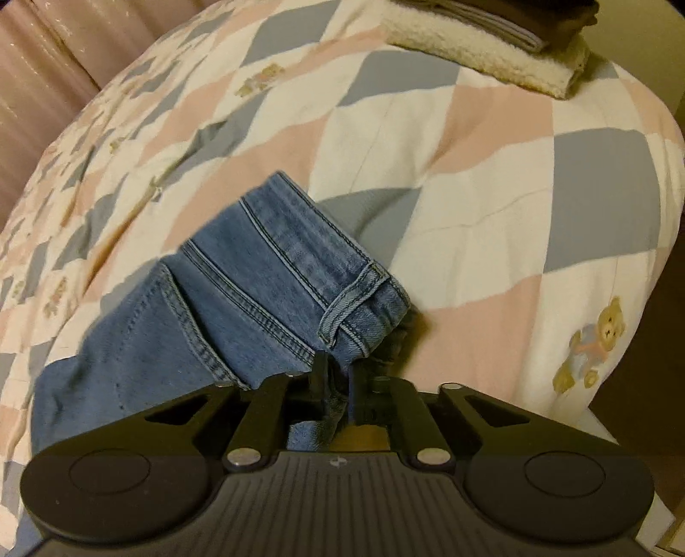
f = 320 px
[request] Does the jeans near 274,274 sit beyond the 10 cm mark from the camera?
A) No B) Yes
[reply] B) Yes
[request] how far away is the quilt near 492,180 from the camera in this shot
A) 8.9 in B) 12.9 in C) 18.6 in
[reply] A) 8.9 in
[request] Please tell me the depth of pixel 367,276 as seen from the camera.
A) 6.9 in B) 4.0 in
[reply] A) 6.9 in
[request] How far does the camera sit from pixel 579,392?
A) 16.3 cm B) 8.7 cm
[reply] A) 16.3 cm
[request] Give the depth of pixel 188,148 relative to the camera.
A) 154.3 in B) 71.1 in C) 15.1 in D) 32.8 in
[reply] C) 15.1 in
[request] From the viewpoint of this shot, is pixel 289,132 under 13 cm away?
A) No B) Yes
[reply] A) No
